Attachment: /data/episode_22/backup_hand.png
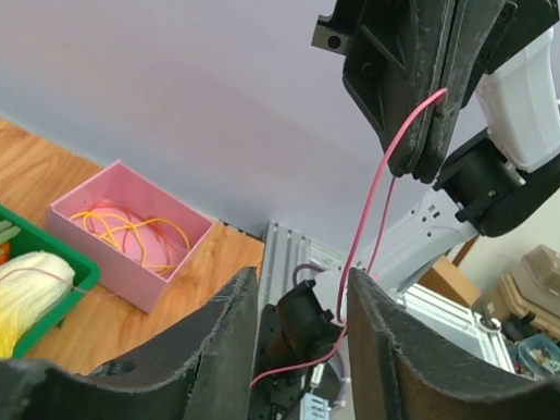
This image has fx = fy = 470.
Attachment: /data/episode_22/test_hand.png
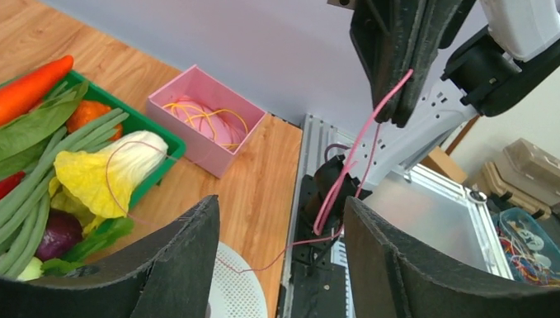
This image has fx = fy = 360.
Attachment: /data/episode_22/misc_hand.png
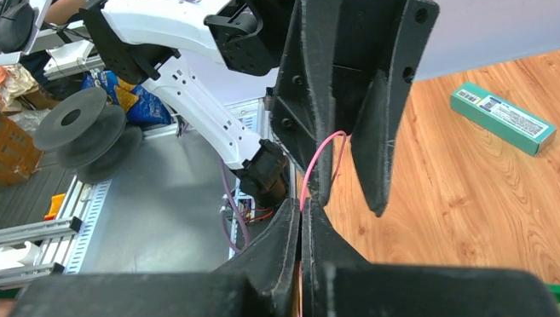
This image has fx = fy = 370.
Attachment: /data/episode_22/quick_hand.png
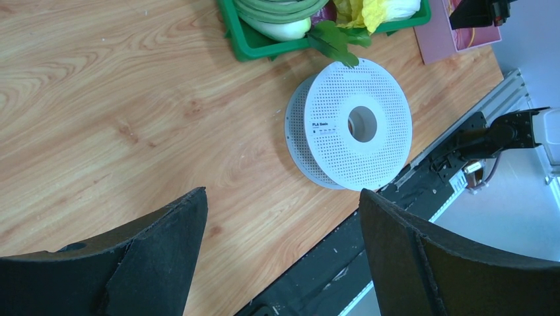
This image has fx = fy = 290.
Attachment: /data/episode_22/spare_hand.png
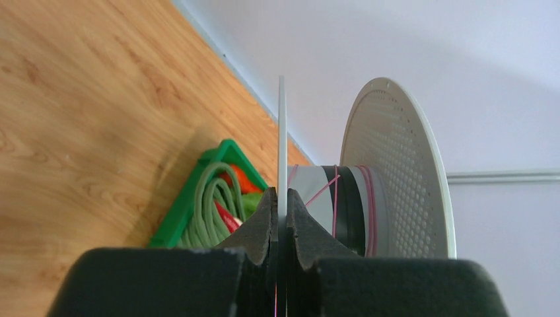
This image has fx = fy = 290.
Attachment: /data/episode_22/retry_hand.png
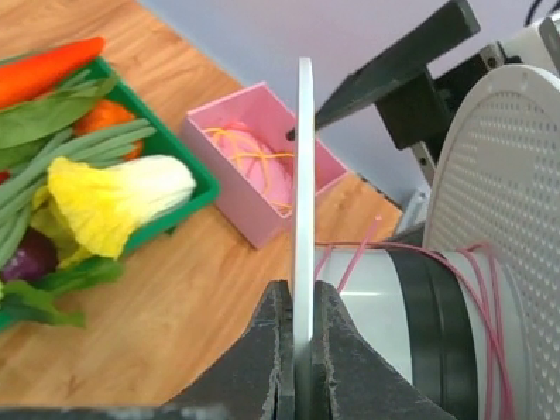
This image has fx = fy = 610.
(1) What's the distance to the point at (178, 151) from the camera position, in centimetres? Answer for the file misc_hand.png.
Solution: Approximately 91.2 cm.
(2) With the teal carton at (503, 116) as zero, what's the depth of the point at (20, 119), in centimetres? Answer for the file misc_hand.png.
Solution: Approximately 200.9 cm.
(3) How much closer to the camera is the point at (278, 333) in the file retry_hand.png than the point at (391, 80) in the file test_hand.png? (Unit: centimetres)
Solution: 4.6 cm.
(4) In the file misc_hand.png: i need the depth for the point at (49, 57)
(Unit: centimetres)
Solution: Approximately 139.7 cm.
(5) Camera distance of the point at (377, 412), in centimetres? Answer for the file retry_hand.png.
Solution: Approximately 7.4 cm.
